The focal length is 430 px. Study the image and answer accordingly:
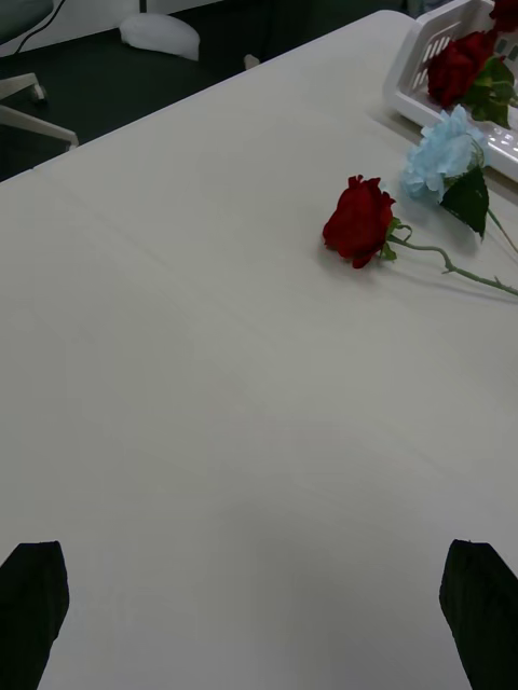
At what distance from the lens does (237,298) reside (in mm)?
408

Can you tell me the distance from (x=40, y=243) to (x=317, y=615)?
0.390m

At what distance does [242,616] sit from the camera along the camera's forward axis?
27.1 cm

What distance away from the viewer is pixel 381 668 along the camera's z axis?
27.0 centimetres

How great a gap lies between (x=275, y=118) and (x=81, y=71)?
169.1 centimetres

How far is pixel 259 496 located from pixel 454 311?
0.293 metres

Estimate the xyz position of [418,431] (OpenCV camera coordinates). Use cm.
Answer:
(14.0, 7.5, 36.6)

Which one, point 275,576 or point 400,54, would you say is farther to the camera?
point 400,54

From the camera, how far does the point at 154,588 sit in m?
0.271

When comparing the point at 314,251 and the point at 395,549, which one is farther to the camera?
the point at 314,251

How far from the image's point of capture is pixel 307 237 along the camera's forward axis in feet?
1.544

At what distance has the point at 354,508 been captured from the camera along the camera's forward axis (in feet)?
1.054

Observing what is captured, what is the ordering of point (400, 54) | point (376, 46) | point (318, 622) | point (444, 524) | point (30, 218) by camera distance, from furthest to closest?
point (376, 46), point (400, 54), point (30, 218), point (444, 524), point (318, 622)

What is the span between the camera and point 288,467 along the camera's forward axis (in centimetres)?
32.9

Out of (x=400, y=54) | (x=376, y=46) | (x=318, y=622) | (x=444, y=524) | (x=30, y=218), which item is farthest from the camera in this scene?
(x=376, y=46)

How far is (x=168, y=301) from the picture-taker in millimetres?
391

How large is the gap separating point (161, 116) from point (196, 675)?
1.896 ft

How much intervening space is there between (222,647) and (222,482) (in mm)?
102

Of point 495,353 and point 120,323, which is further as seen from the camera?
point 495,353

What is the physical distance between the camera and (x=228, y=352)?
0.374 meters

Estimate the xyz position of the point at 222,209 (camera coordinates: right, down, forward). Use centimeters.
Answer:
(-3.7, -15.1, 46.9)

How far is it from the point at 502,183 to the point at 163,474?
0.613 metres

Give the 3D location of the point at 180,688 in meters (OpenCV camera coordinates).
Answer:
(-0.045, 0.203, 0.247)
